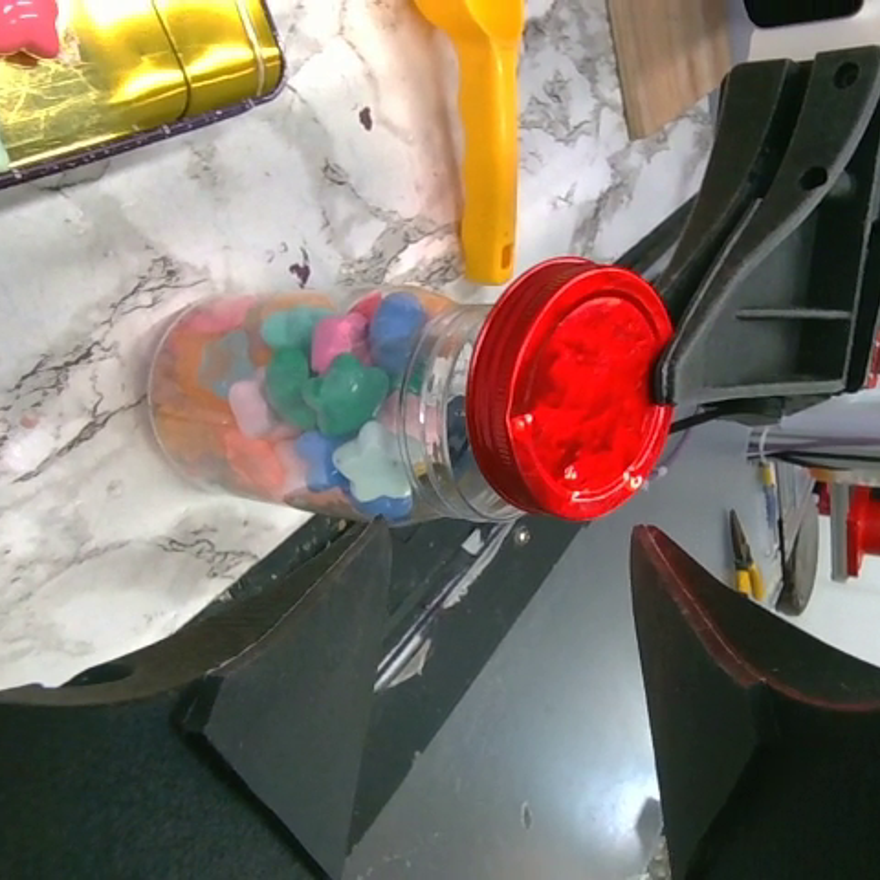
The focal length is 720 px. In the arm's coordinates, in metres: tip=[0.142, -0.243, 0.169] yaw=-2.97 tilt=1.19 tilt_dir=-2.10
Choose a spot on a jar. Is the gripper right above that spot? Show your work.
Jar: at (402, 404)
Going straight down, the gripper lands at: (108, 486)
Gap right in the picture ≈ 0.023 m
Gap up in the picture ≈ 0.027 m
Picture right, in the arm's axes = (cos(yaw), sin(yaw)) = (cos(-2.97), sin(-2.97)) = (-0.985, -0.171)
Picture up, in the arm's axes = (-sin(yaw), cos(yaw)) = (0.171, -0.985)
Move = gap right * picture right + gap up * picture up = 0.023 * (-0.985, -0.171) + 0.027 * (0.171, -0.985) = (-0.018, -0.031) m
Target = tip + move = (0.142, -0.243) + (-0.018, -0.031) = (0.124, -0.274) m
Length of the move = sqrt((-0.018)^2 + (-0.031)^2) = 0.036 m
Lined up (within 0.02 m)? 0.036 >= 0.02, so no
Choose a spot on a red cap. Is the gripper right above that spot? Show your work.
Red cap: at (569, 429)
Going straight down, the gripper lands at: (108, 486)
Gap right in the picture ≈ 0.026 m
Gap up in the picture ≈ 0.022 m
Picture right, in the arm's axes = (cos(yaw), sin(yaw)) = (cos(-2.97), sin(-2.97)) = (-0.985, -0.171)
Picture up, in the arm's axes = (-sin(yaw), cos(yaw)) = (0.171, -0.985)
Move = gap right * picture right + gap up * picture up = 0.026 * (-0.985, -0.171) + 0.022 * (0.171, -0.985) = (-0.022, -0.026) m
Target = tip + move = (0.142, -0.243) + (-0.022, -0.026) = (0.120, -0.269) m
Length of the move = sqrt((-0.022)^2 + (-0.026)^2) = 0.034 m
Lined up (within 0.02 m)? 0.034 >= 0.02, so no
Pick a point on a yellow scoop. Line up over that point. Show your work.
Yellow scoop: at (484, 28)
Going straight down, the gripper lands at: (108, 486)
Gap right in the picture ≈ 0.145 m
Gap up in the picture ≈ 0.190 m
Picture right, in the arm's axes = (cos(yaw), sin(yaw)) = (cos(-2.97), sin(-2.97)) = (-0.985, -0.171)
Picture up, in the arm's axes = (-sin(yaw), cos(yaw)) = (0.171, -0.985)
Move = gap right * picture right + gap up * picture up = 0.145 * (-0.985, -0.171) + 0.190 * (0.171, -0.985) = (-0.110, -0.212) m
Target = tip + move = (0.142, -0.243) + (-0.110, -0.212) = (0.032, -0.455) m
Length of the move = sqrt((-0.110)^2 + (-0.212)^2) = 0.239 m
Lined up to begin with (within 0.02 m)? 0.239 >= 0.02, so no
